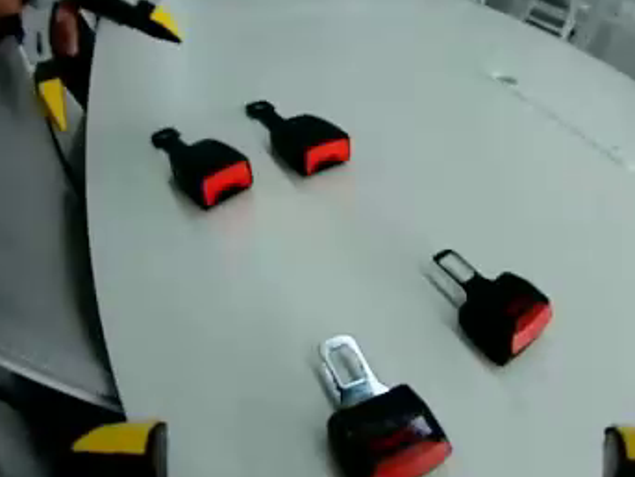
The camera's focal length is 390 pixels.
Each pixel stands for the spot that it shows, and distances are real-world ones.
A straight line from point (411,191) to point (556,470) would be 24 centimeters long.
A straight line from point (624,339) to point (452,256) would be 15 centimeters long.
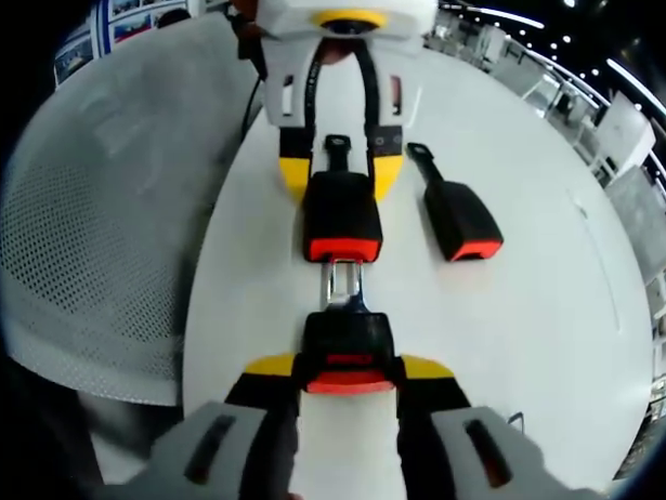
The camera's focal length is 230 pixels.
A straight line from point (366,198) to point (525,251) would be 18 centimeters long.
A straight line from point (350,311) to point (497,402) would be 14 centimeters long.
